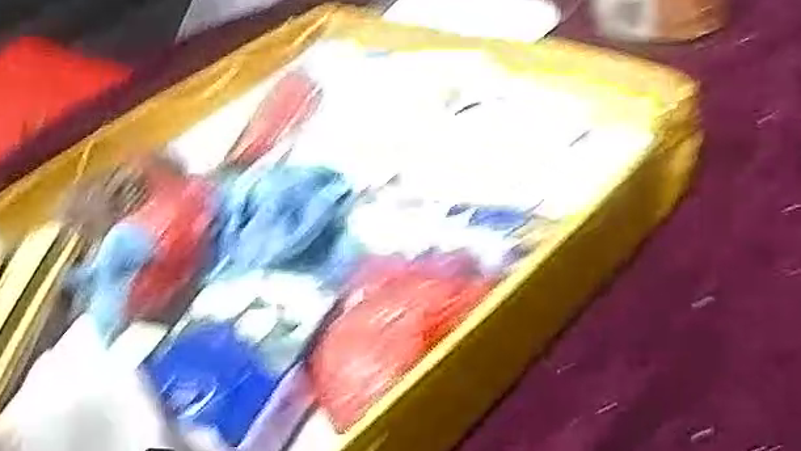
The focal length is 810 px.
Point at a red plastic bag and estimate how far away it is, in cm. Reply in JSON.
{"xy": [395, 312], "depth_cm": 24.3}
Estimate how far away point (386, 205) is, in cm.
29.3
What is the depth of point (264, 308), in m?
0.26
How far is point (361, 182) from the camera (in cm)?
31.5
